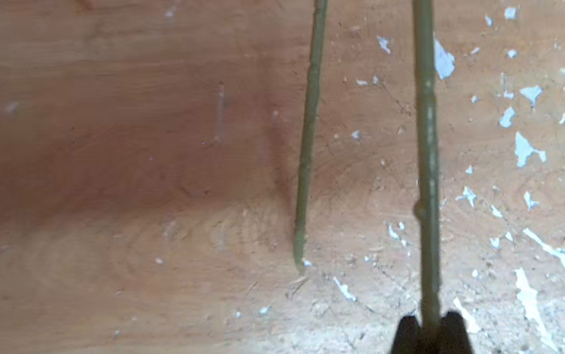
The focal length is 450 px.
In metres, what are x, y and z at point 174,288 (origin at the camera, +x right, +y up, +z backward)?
(-0.038, -0.038, -0.208)

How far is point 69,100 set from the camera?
20.5 cm

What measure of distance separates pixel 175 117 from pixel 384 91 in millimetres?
84

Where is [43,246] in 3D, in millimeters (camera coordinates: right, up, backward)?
(-84, -21, -213)

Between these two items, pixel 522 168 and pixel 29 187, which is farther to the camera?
pixel 29 187

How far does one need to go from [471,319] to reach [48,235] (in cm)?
16.9

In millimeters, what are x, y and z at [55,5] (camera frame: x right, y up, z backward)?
(-84, 64, -202)

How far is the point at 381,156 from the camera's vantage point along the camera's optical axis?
0.622 ft

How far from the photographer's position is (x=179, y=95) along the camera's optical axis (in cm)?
19.9

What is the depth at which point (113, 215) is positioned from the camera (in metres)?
0.21

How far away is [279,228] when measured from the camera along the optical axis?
0.654 ft

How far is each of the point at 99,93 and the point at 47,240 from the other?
5.4 centimetres

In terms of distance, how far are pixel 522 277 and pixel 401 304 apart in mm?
54

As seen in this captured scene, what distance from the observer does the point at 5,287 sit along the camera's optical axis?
0.22 metres

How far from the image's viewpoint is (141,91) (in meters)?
0.20

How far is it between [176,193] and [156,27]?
0.205 feet

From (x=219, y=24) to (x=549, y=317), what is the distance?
0.18 m

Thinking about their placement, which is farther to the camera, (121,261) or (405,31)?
(121,261)

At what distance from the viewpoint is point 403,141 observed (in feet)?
0.61

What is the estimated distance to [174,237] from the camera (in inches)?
8.09
